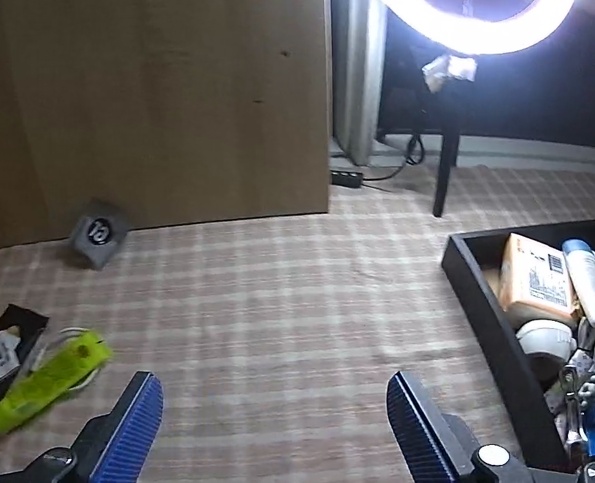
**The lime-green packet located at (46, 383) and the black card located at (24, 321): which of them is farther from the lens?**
black card

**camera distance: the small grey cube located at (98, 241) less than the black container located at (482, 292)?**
No

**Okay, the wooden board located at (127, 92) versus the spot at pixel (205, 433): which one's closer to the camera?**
spot at pixel (205, 433)

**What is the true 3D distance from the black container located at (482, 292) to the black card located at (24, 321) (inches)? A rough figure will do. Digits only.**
19

